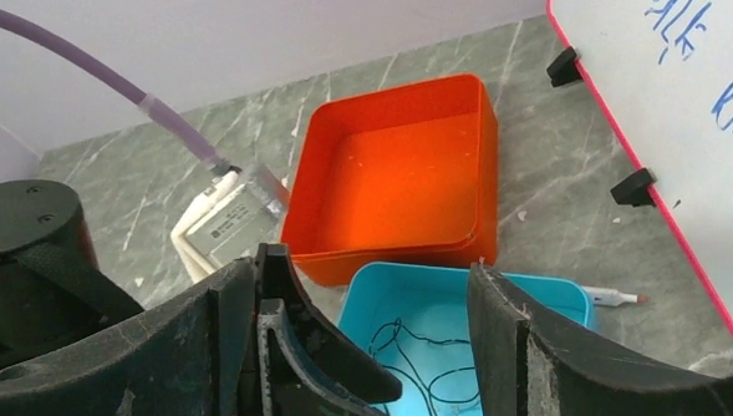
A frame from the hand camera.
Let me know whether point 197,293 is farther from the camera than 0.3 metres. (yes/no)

No.

